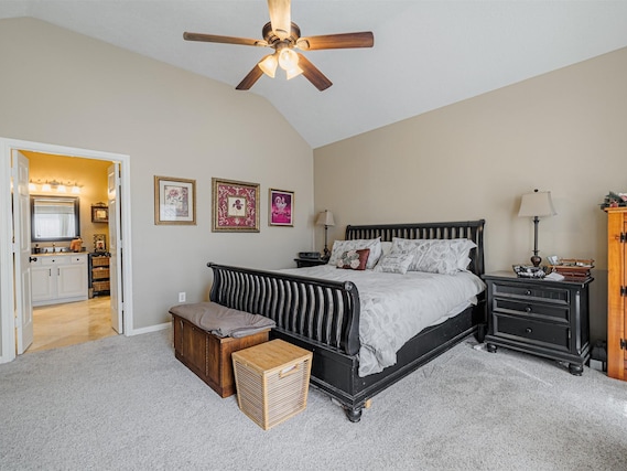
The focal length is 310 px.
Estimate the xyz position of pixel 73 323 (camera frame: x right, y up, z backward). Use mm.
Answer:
(-3344, -1233, -4477)

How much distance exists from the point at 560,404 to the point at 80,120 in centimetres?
517

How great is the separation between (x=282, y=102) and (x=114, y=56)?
7.43 ft

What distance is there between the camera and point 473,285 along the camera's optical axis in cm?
325

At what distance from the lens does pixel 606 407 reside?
82.0 inches

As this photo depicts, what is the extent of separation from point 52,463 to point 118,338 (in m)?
2.24

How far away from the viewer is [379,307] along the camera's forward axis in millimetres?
2143

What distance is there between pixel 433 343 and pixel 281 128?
13.6 ft

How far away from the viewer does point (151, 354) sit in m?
3.25

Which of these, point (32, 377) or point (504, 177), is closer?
point (32, 377)

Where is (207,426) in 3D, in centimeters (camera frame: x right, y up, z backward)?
(-67, -122, -201)

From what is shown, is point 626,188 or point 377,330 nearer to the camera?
point 377,330

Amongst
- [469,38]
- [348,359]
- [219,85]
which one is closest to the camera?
[348,359]

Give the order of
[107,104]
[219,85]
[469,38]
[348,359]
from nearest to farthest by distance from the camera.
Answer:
1. [348,359]
2. [469,38]
3. [107,104]
4. [219,85]

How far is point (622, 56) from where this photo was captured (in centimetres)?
275

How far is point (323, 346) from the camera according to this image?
7.17 ft

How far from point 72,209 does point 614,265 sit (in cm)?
831

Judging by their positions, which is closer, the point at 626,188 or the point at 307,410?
the point at 307,410

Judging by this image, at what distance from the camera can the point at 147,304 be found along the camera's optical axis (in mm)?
4004

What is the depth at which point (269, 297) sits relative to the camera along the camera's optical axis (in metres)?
2.76

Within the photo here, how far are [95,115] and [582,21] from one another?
4.97 metres

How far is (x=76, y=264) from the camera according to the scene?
234 inches

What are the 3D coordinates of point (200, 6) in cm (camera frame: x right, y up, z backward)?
(-109, 222, -307)
